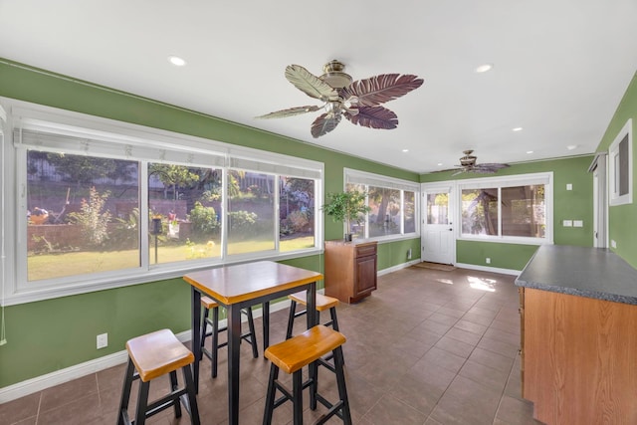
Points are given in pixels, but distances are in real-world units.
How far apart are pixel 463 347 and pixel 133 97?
406 cm

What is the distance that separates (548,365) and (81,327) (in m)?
3.44

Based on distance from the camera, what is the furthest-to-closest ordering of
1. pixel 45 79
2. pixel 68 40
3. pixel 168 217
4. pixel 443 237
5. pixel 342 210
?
1. pixel 443 237
2. pixel 342 210
3. pixel 168 217
4. pixel 45 79
5. pixel 68 40

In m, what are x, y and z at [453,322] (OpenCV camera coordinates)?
(1.67, 1.37, 3.14)

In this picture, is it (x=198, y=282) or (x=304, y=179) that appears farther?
(x=304, y=179)

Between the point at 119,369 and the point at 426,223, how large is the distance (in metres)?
6.66

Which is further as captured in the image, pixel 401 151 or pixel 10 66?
pixel 401 151

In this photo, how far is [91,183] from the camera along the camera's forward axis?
2.29 metres

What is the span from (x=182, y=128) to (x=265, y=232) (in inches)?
62.8

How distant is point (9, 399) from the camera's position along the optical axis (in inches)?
72.6

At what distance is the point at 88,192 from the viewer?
2.27 meters

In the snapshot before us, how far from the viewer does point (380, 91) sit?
5.09 ft

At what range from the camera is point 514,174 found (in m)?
5.47

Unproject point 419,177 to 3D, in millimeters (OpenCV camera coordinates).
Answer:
(2775, -957, 6980)

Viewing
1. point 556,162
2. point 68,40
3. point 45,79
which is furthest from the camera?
point 556,162

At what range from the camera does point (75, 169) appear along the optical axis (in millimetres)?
2215

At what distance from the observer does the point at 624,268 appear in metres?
1.93

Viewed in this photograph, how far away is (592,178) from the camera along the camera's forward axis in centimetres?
464

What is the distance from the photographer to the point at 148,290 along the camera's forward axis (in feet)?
8.13

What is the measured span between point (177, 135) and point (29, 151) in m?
1.09

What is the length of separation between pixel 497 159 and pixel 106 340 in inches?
259

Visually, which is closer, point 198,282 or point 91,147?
point 198,282

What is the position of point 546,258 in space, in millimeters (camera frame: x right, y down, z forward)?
(2195, 440, 2441)
